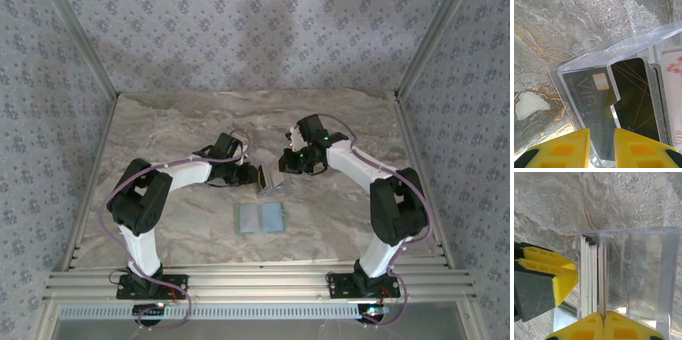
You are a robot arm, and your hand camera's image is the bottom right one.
In the pointing direction, the distance still to close between the jaws and the single card at pixel <602, 274> is 11 millimetres.
In the wrist camera image, the vertical offset of the single card at pixel <602, 274> from the gripper's pointing line is 26 millimetres up.
